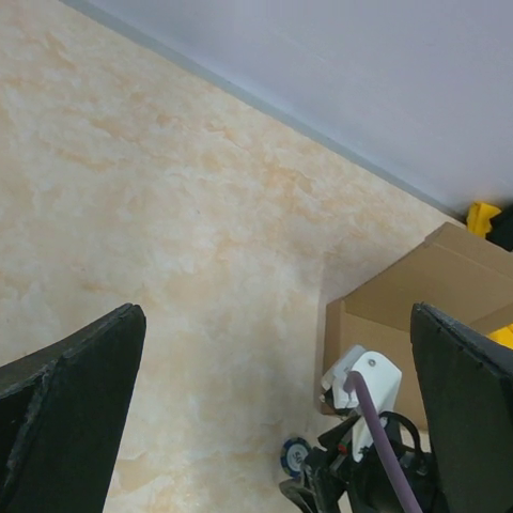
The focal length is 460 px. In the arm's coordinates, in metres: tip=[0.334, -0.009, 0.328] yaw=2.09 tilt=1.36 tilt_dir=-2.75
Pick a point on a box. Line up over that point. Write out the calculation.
Box: pixel (459, 275)
Where the gripper would land: (87, 419)
Error right in the image ≈ 0.343 m
Error up in the image ≈ 0.160 m
Image right, in the arm's axes = (cos(yaw), sin(yaw)) = (cos(2.09), sin(2.09)) = (-0.496, 0.868)
Image up, in the arm's axes = (-sin(yaw), cos(yaw)) = (-0.868, -0.496)
Move = error right × image right + error up × image up = 0.343 × (-0.496, 0.868) + 0.160 × (-0.868, -0.496) = (-0.309, 0.218) m
Target = tip + move = (0.334, -0.009) + (-0.309, 0.218) = (0.025, 0.209) m
Distance to move = √((-0.309)² + 0.218²) = 0.378 m
Lined up to begin with (within 0.02 m)? 0.378 ≥ 0.02, so no
